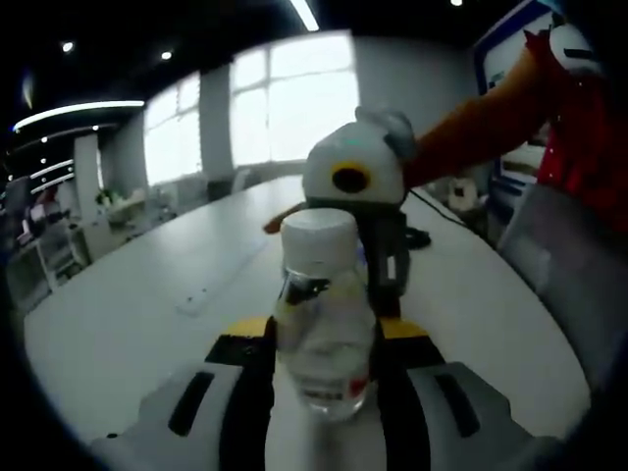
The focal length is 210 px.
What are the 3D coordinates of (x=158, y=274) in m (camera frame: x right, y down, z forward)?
(-0.374, 0.099, 0.357)

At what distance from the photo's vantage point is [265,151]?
8.403 feet

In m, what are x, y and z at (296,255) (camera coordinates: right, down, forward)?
(-0.010, 0.010, 0.080)

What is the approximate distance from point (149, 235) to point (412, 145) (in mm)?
901

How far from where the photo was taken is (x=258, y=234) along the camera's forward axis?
56.7 centimetres

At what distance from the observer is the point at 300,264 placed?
0.08 m

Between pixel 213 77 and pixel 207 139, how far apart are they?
105.8 cm

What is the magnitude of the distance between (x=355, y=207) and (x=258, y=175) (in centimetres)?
276.2

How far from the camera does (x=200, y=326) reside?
0.768 feet

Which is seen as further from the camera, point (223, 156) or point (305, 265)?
point (223, 156)

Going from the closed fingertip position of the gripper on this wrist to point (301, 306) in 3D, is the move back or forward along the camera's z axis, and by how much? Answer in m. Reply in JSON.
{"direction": "back", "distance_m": 0.041}

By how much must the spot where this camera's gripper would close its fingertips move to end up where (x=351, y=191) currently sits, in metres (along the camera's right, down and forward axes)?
(0.022, -0.076, 0.013)

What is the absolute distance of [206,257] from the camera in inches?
17.22

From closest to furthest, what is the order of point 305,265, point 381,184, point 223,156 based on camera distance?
point 305,265 → point 381,184 → point 223,156

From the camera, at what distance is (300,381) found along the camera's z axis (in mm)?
89

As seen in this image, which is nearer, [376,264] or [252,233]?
[376,264]

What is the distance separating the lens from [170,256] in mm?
443

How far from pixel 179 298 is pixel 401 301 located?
368 millimetres

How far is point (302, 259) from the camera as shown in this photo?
7.9cm

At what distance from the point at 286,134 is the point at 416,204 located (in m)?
2.15

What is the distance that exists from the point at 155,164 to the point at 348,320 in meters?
4.57

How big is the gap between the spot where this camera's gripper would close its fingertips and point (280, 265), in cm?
28.7

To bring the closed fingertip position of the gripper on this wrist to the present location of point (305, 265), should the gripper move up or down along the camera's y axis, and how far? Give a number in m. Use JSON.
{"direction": "up", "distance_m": 0.037}

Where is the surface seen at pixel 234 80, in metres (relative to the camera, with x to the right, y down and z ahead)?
(-1.281, -2.153, 2.227)

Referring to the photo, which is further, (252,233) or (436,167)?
(252,233)

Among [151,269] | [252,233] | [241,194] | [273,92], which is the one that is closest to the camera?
[151,269]

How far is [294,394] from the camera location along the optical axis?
0.15 m
